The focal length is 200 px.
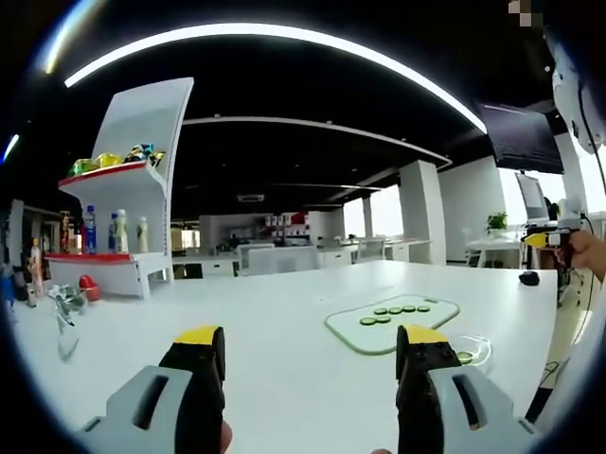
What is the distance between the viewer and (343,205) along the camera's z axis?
624.6 centimetres

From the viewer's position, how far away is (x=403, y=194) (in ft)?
15.103

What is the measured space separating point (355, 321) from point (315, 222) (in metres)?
5.596

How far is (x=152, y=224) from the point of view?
0.801m

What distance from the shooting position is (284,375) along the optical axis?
8.94 inches

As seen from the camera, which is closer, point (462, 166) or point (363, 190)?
point (462, 166)

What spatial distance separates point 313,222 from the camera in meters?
5.951

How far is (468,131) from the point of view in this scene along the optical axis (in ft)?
8.929

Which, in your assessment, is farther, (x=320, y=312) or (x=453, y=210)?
(x=453, y=210)

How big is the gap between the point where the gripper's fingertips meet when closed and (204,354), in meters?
0.071

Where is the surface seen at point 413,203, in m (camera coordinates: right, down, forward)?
(2.496, -0.639, 4.310)

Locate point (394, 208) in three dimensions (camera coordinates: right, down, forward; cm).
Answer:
(252.8, -65.0, 554.0)

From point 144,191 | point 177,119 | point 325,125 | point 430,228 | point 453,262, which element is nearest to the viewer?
point 144,191

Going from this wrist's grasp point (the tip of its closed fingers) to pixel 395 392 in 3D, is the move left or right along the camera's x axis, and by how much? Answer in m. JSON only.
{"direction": "right", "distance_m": 0.105}

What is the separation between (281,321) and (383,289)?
0.373 meters

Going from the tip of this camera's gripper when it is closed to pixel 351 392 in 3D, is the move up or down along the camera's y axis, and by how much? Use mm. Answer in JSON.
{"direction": "down", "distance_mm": 145}

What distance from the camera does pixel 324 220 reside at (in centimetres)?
603.6

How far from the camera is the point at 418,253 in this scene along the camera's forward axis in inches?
157.94

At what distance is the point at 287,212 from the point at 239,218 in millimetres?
1456

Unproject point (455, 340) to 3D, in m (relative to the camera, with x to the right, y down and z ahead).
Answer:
(0.248, 0.185, 0.231)

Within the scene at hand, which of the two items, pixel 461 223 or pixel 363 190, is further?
pixel 363 190

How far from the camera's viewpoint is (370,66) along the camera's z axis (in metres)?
1.726

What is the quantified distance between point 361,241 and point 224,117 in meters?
2.624

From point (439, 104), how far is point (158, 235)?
3773 millimetres

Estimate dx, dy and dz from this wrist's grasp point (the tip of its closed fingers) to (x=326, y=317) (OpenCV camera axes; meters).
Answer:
(0.043, 0.157, 0.320)

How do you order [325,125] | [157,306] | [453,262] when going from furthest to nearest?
[453,262] > [325,125] > [157,306]

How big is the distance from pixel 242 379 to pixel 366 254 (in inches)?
111.50
